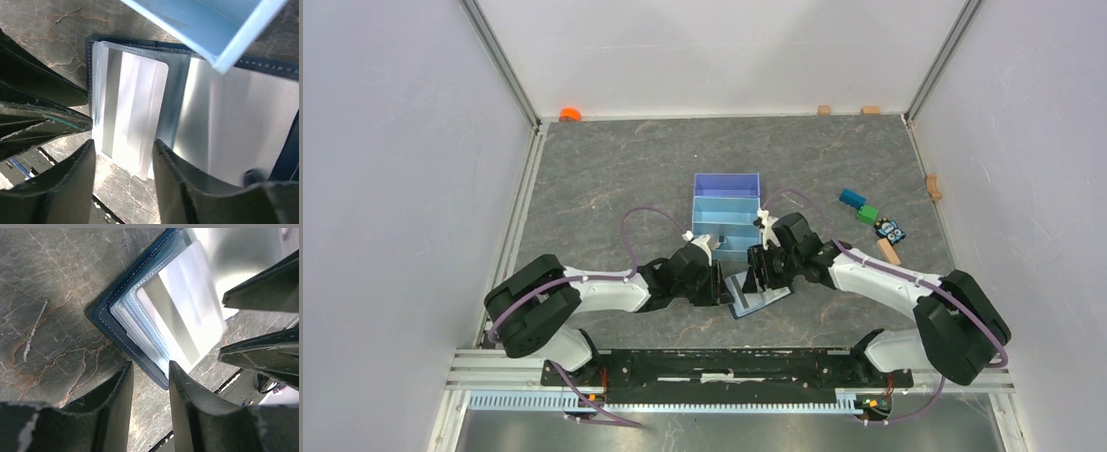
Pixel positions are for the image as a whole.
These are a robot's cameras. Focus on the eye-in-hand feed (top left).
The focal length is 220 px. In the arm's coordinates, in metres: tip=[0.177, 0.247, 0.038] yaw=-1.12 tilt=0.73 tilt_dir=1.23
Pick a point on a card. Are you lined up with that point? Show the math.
Card: pixel (136, 107)
Spot straight below the gripper: (134, 135)
Gap right in the image ≈ 0.002 m
Gap up in the image ≈ 0.021 m
Image right, in the arm's axes = (cos(yaw), sin(yaw)) = (cos(-1.12), sin(-1.12)) = (0.436, -0.900)
Image up, in the arm's axes = (-sin(yaw), cos(yaw)) = (0.900, 0.436)
Move = gap right * image right + gap up * image up = 0.002 * (0.436, -0.900) + 0.021 * (0.900, 0.436) = (0.020, 0.007) m
New position = tip + move = (0.177, 0.247) + (0.020, 0.007) = (0.197, 0.254) m
Length of the move = sqrt(0.020^2 + 0.007^2) = 0.021 m
Lined up (within 0.02 m)? 0.021 >= 0.02, so no
